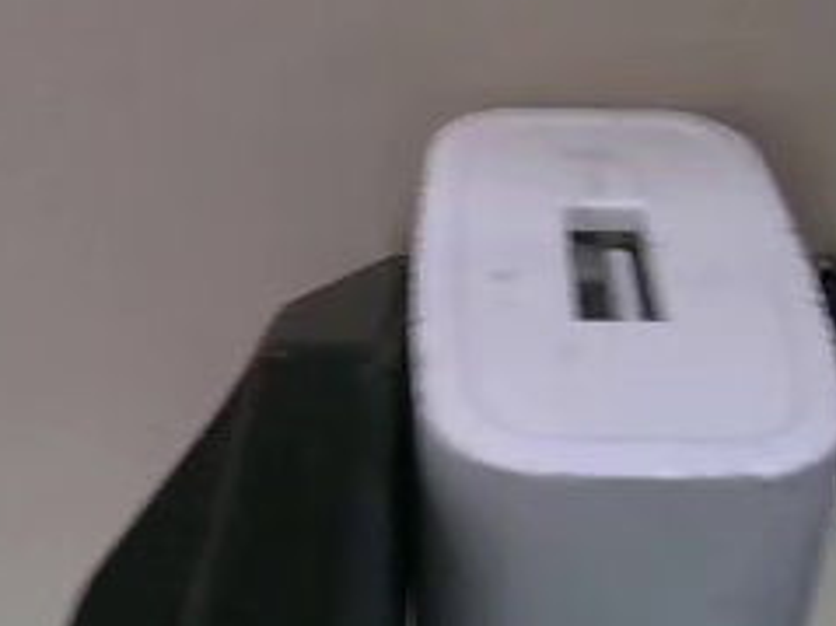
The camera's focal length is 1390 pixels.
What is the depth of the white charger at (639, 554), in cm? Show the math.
Real span: about 2.3 cm
Edge pixels: (421, 554), (823, 554)
Span in pixels = 823 - 421 = 402 px
Distance from the camera = focal length * real span / span in pixels = 1390 * 2.3 / 402 = 8.0 cm
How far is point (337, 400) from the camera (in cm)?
8.1
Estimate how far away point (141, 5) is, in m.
0.089
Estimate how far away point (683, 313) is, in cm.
8.2
